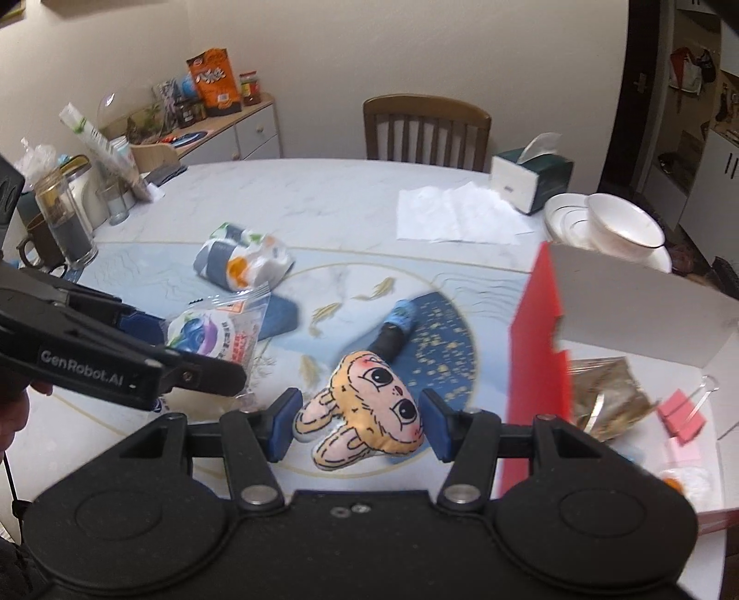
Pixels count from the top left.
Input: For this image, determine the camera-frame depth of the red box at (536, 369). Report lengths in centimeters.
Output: 21.1 cm
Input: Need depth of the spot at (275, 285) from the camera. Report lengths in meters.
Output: 0.379 m
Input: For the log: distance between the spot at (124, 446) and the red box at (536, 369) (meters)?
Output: 0.229 m
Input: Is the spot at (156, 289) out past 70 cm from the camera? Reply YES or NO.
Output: NO
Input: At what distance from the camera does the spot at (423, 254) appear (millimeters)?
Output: 412 mm
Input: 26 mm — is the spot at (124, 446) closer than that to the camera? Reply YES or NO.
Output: NO
